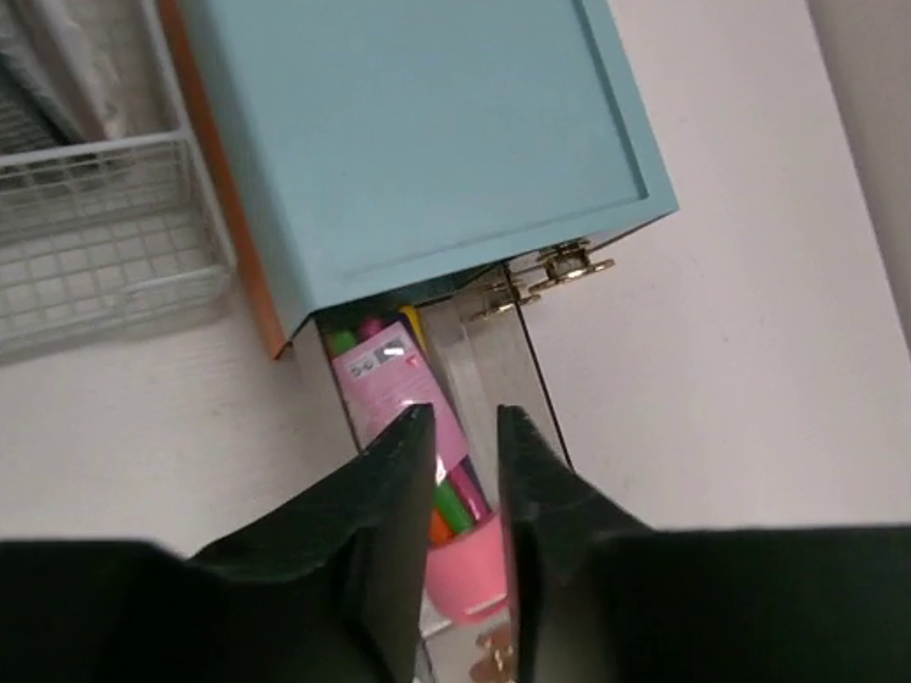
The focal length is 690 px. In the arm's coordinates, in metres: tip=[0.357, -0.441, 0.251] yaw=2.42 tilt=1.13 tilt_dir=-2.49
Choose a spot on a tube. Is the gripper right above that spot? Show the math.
Tube: pixel (381, 383)
Going straight down, the gripper lands at: (306, 458)
Error right in the image ≈ 0.009 m
Error up in the image ≈ 0.023 m
Image right, in the arm's axes = (cos(yaw), sin(yaw)) = (cos(2.42), sin(2.42)) = (-0.751, 0.661)
Image up, in the arm's axes = (-sin(yaw), cos(yaw)) = (-0.661, -0.751)
Move = error right × image right + error up × image up = 0.009 × (-0.751, 0.661) + 0.023 × (-0.661, -0.751) = (-0.022, -0.011) m
Goal = tip + move = (0.357, -0.441) + (-0.022, -0.011) = (0.335, -0.452) m
Distance to move = √((-0.022)² + (-0.011)²) = 0.025 m
Lined up (within 0.02 m)? 0.025 ≥ 0.02, so no
